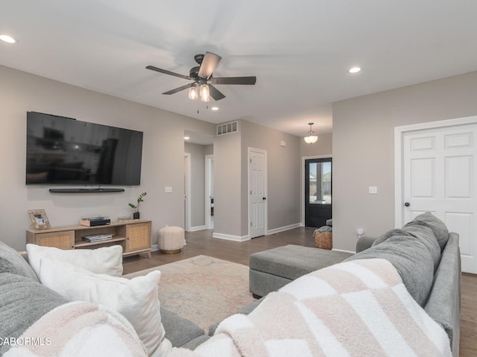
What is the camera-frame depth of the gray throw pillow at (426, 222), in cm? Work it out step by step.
Opposite edges: (406, 223), (444, 247)
Physical size parallel to the image plane ≈ 29.0 cm
Size in pixels = √((444 − 406)² + (247 − 223)²) = 45 px
Focal length ≈ 260 px
Depth = focal length × physical size ÷ size in pixels = 260 × 29.0 ÷ 45 = 167.6 cm
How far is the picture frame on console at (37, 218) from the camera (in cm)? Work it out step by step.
Opposite edges: (36, 209), (41, 229)
Physical size parallel to the image plane ≈ 26.5 cm
Size in pixels = √((41 − 36)² + (229 − 209)²) = 21 px
Depth = focal length × physical size ÷ size in pixels = 260 × 26.5 ÷ 21 = 328.1 cm
